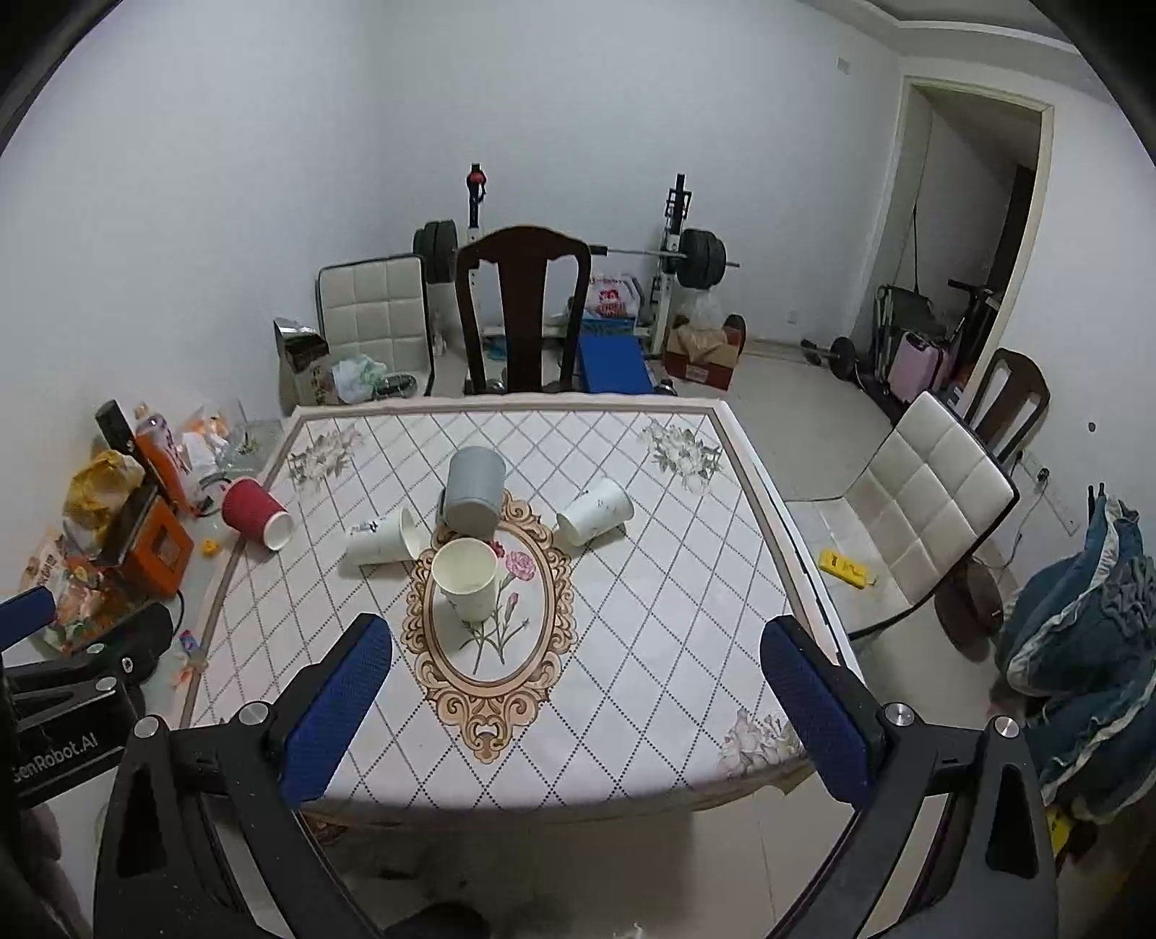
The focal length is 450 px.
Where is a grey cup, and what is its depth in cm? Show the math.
Location: (471, 500)
Edge pixels: (446, 485), (502, 497)
Span in the image = √((502 − 446)² + (497 − 485)²) = 57 px
Real span ≈ 7.9 cm
Depth = focal length × real span / span in the image = 450 × 7.9 / 57 = 62.4 cm
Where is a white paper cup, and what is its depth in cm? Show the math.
Location: (604, 506)
Edge pixels: (582, 493), (604, 532)
Span in the image = √((604 − 582)² + (532 − 493)²) = 45 px
Real span ≈ 6.1 cm
Depth = focal length × real span / span in the image = 450 × 6.1 / 45 = 61.0 cm
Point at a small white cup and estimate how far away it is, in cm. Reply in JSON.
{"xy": [387, 539], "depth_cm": 54.0}
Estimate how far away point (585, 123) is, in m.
1.69
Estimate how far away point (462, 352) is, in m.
2.45
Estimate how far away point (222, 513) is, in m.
0.54
